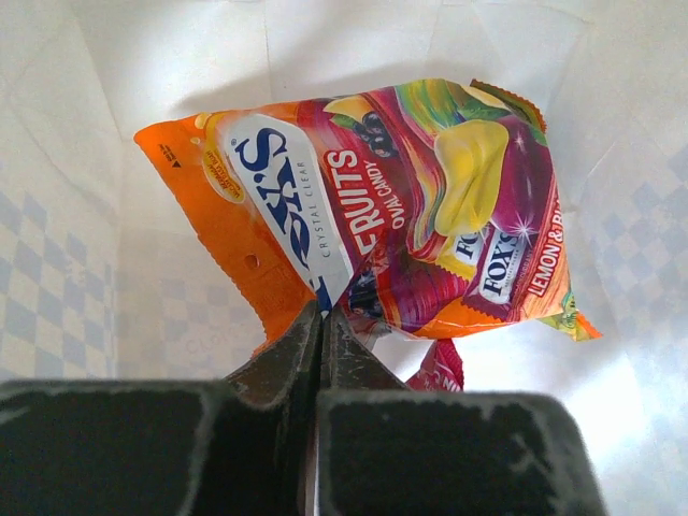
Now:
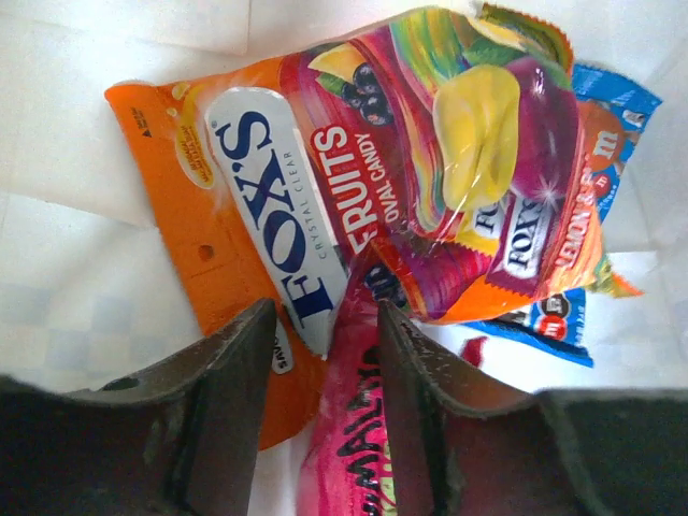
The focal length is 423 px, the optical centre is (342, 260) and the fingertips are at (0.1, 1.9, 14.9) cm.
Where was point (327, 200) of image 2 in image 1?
[335, 208]
